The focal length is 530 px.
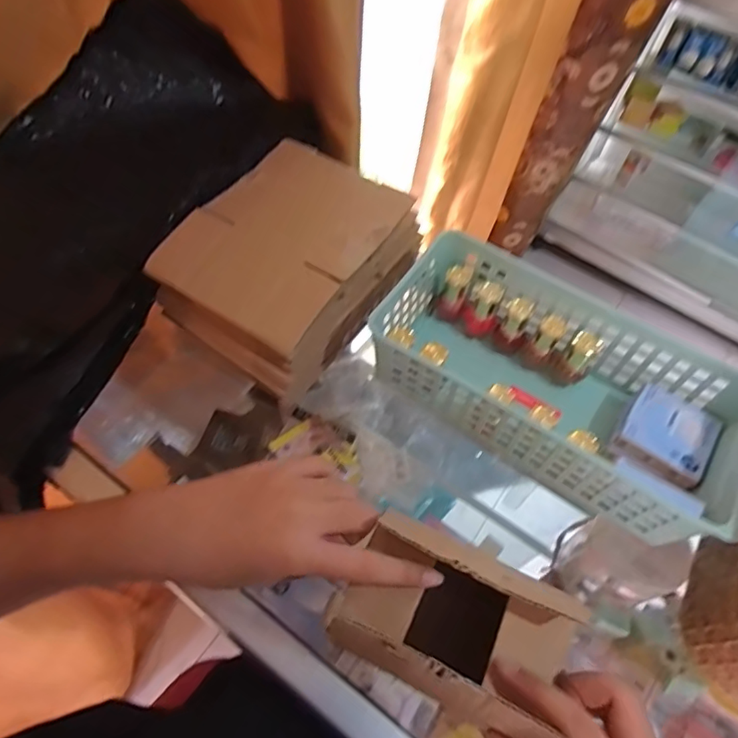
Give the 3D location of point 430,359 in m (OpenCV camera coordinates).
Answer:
(0.051, -0.007, 0.434)

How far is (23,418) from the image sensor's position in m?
0.432

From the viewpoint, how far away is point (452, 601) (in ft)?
1.484

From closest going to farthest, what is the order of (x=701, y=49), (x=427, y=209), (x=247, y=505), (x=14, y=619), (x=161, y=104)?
(x=247, y=505) < (x=161, y=104) < (x=14, y=619) < (x=427, y=209) < (x=701, y=49)

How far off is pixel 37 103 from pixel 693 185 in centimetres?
162.4

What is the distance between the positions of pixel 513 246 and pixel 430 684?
1.533 m

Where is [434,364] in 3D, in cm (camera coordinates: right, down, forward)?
(5.3, -0.4, 43.1)

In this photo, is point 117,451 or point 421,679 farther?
point 117,451

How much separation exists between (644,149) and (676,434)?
1.429m

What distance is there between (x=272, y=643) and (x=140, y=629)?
3.568 ft

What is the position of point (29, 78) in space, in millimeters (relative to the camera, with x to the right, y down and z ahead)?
(-313, -268, 490)

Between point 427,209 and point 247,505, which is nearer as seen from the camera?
point 247,505

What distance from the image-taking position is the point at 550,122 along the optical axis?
1251 millimetres

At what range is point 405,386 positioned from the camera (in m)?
0.456

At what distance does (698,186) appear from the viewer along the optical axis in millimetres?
1501

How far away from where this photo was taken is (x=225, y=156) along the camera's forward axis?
510 mm

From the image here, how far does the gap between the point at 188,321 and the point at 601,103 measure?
3.824 feet

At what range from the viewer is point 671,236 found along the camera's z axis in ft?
5.406

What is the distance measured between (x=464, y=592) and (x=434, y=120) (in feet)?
2.727

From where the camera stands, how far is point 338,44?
46.9 centimetres

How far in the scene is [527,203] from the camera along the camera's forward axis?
1.497m

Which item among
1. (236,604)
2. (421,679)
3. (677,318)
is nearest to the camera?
(421,679)

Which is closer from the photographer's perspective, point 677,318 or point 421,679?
point 421,679
